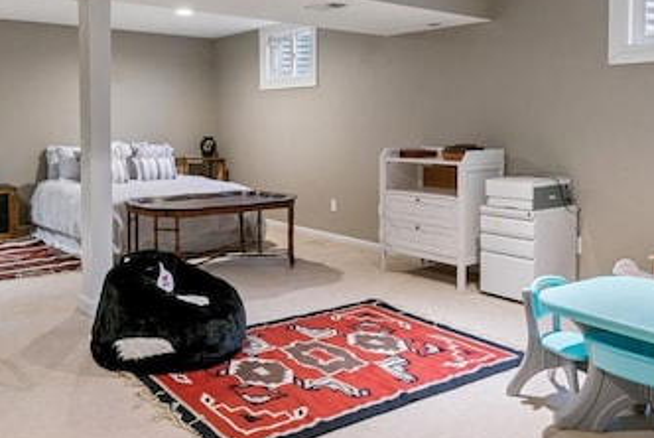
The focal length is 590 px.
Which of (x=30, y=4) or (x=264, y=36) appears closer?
(x=30, y=4)

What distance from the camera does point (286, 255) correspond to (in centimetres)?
578

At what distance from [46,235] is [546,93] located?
5.06 metres

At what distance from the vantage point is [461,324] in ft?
12.9

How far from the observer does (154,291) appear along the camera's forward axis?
3.14 m

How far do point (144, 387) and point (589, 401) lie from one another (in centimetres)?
194

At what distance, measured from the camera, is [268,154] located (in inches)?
284

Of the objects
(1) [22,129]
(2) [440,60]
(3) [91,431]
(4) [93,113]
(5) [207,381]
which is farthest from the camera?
(1) [22,129]

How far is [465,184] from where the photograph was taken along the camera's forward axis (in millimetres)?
4656

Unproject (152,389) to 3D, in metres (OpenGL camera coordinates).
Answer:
(-0.83, -0.79, -2.87)

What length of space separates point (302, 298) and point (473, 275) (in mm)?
1554

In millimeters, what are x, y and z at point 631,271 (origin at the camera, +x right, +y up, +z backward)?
(1640, -260, -3498)

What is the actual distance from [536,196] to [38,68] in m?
5.56

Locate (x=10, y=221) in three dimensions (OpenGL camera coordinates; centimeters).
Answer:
(-347, -3, -624)

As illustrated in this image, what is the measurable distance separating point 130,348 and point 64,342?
0.63 meters

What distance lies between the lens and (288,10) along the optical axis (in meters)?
4.22

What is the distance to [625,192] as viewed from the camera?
4335 millimetres

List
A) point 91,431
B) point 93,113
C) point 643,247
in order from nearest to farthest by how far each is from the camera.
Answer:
point 91,431 < point 93,113 < point 643,247

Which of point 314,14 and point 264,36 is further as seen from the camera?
point 264,36

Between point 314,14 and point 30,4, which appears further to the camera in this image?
point 30,4

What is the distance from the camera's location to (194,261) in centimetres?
545

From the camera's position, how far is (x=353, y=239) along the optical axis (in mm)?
6279

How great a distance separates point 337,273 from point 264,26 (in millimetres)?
3409
